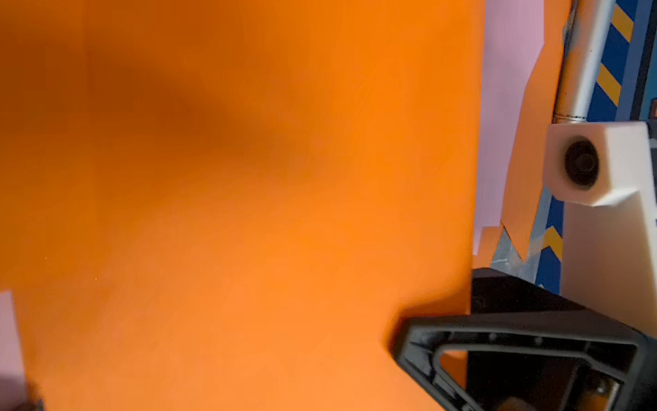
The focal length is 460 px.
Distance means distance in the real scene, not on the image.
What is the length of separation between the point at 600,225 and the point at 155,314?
18.9cm

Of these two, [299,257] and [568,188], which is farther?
[568,188]

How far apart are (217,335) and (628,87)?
73.2cm

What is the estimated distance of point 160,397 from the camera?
117 mm

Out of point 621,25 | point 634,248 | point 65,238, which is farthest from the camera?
point 621,25

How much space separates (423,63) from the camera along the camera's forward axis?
0.159 m

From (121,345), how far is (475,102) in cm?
14.3

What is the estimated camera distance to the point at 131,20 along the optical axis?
0.287 feet

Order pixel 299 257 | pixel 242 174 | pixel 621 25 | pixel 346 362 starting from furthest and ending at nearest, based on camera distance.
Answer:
pixel 621 25 > pixel 346 362 > pixel 299 257 > pixel 242 174

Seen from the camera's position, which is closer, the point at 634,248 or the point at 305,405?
the point at 305,405

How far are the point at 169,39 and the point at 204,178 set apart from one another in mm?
32

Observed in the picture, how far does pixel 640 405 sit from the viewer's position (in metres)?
0.183

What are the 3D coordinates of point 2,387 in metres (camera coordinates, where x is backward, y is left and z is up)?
(-0.087, 0.064, -0.033)

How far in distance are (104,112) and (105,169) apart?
11 mm

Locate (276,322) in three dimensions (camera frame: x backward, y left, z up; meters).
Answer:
(-0.140, 0.017, -0.032)

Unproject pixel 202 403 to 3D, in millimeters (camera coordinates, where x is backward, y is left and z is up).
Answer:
(-128, 35, -50)

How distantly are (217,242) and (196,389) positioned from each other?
0.126 feet

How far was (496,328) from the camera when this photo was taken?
0.580 feet

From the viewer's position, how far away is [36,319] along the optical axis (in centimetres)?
8.8

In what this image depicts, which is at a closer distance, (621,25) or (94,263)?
(94,263)

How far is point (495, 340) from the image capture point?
0.181m

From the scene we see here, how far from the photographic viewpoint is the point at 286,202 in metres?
0.133

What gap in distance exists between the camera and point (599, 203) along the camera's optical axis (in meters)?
0.207
